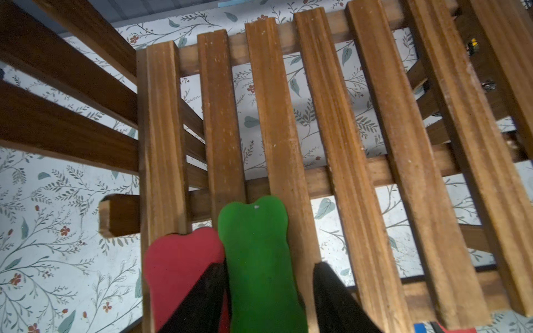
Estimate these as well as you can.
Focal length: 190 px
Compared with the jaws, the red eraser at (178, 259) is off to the left.
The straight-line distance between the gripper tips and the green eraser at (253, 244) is 1.4 centimeters.
